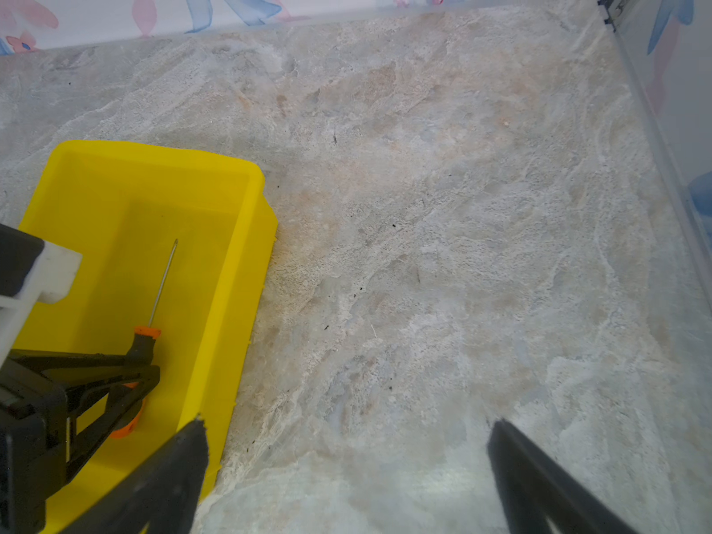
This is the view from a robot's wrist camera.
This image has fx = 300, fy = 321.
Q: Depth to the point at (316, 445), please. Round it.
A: 24 cm.
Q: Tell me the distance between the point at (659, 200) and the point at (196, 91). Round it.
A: That's roughly 49 cm.
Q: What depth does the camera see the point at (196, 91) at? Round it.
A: It's about 35 cm away.
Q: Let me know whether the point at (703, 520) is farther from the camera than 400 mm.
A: no
